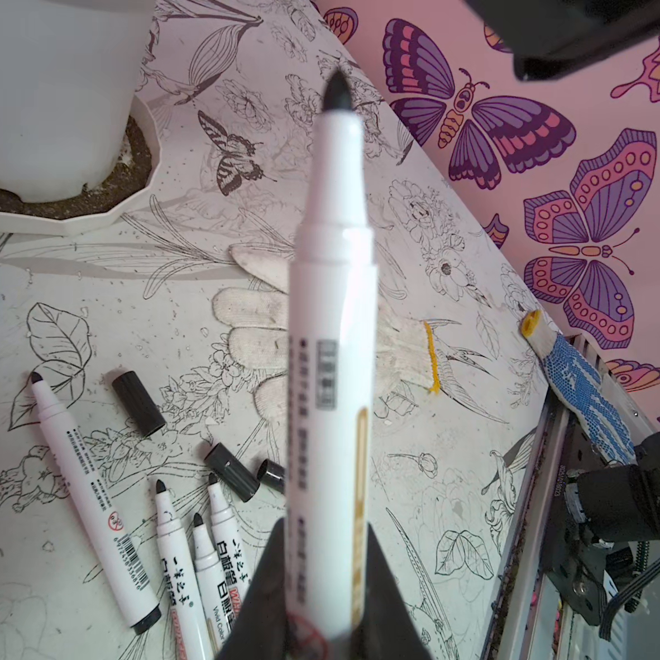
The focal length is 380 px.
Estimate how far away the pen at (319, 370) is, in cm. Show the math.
True span ≈ 1.2 cm
Edge pixels: (288, 370), (375, 372)
Apparent span = √((375 - 288)² + (372 - 370)²) = 87 px
Depth = focal length × true span / apparent span = 380 × 1.2 / 87 = 5.2 cm
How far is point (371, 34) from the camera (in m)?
0.615
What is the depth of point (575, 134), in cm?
51.8
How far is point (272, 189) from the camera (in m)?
0.357
